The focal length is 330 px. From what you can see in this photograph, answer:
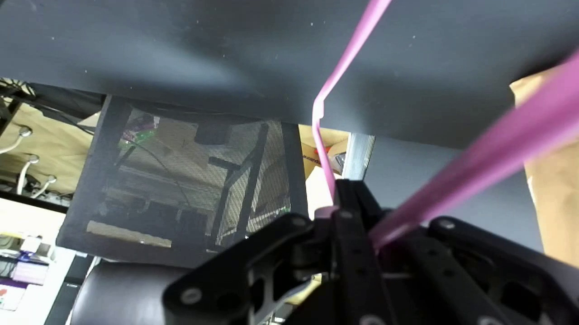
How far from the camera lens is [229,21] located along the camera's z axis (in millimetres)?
414

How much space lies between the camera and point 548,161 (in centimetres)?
33.3

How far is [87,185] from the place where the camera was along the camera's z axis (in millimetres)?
724

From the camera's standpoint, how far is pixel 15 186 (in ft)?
12.427

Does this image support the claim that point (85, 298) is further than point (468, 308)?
Yes

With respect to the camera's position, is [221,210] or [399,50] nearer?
[399,50]

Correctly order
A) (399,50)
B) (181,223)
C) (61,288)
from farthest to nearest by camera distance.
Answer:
1. (61,288)
2. (181,223)
3. (399,50)

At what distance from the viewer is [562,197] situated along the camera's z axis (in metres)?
0.309

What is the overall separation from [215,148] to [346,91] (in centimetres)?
36.1

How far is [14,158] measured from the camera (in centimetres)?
330.1

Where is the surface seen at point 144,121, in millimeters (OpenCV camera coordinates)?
(-329, -98, 751)

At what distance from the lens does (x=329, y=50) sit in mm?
431

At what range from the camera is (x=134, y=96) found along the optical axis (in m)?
0.586

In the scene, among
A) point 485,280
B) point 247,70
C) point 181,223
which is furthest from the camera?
point 181,223

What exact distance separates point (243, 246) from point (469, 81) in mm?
438

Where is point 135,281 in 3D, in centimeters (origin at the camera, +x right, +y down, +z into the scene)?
(-28.5, 21.7, 61.2)

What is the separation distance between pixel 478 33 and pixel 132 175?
686 mm

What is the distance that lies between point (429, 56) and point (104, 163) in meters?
0.678

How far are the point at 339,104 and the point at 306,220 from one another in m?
0.421

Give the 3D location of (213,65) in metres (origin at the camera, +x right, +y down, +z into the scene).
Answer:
(-0.113, -0.145, 0.487)

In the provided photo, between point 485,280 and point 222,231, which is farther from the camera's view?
point 222,231

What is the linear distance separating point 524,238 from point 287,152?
488mm

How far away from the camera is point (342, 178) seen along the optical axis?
0.166 metres
